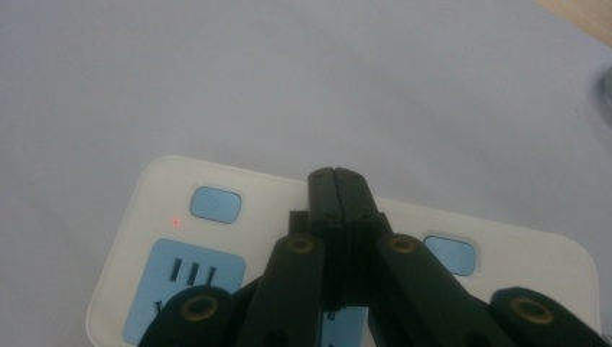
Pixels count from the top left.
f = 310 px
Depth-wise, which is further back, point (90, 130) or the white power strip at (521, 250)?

point (90, 130)

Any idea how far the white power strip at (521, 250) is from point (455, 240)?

2.3 cm

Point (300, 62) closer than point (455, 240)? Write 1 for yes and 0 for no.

0

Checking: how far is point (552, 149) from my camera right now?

15.3 cm

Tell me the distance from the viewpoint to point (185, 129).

15.7 cm

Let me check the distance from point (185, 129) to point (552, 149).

18.1 cm

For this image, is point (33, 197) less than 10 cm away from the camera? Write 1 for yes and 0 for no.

0

